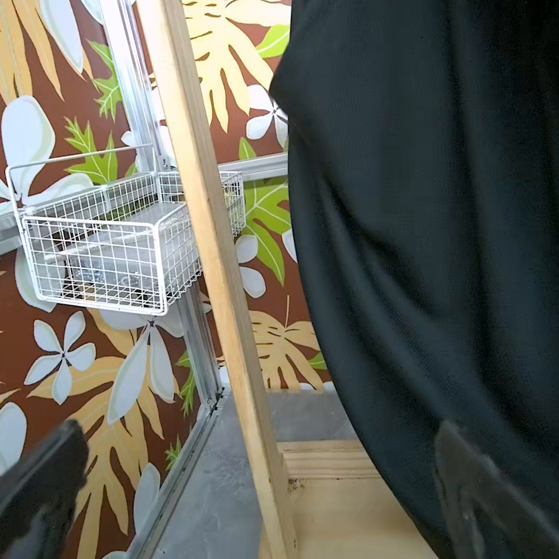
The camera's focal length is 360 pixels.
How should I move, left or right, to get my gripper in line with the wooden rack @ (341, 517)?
right
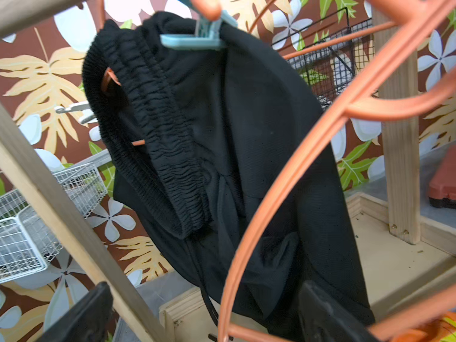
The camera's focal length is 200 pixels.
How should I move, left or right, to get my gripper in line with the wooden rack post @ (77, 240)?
left
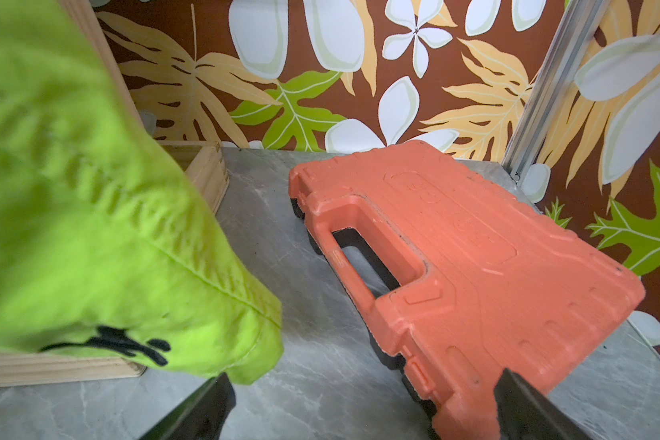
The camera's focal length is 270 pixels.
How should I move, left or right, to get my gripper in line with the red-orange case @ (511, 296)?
right
